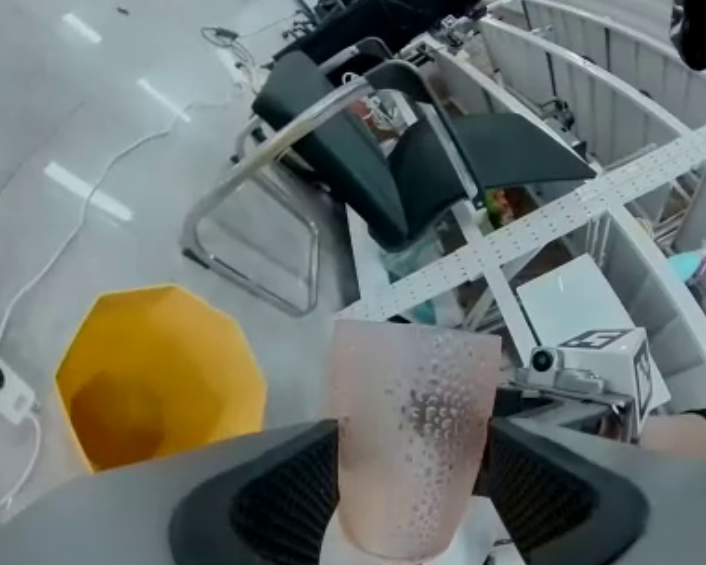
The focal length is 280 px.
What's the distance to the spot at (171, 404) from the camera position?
16.3 inches

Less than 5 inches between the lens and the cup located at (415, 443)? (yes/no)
yes

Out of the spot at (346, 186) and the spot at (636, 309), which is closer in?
the spot at (346, 186)

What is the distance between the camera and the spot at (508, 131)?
29.0 inches

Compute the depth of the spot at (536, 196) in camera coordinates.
49.1 inches

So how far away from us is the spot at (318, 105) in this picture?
16.4 inches

